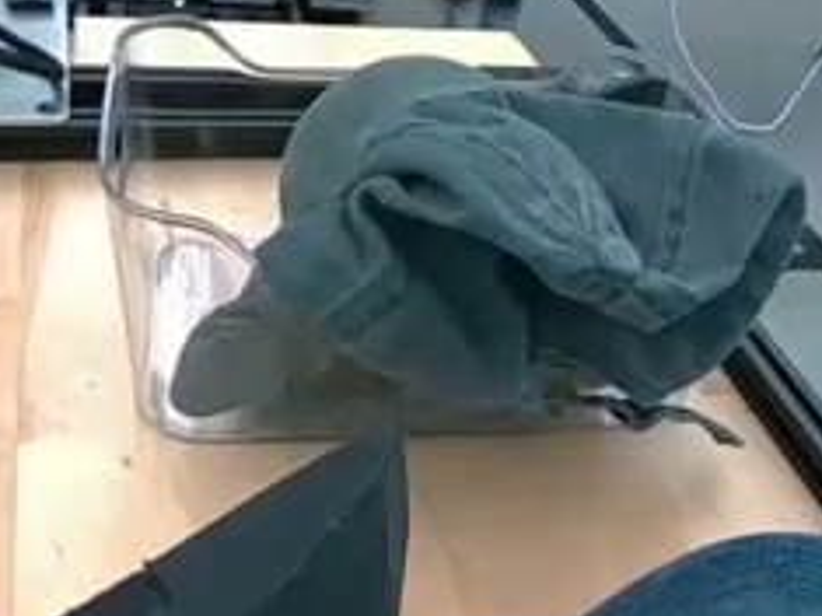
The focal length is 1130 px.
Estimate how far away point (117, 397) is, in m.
0.443
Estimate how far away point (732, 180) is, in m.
0.433
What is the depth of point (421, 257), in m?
0.397
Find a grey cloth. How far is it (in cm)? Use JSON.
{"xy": [529, 243], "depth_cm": 37.6}
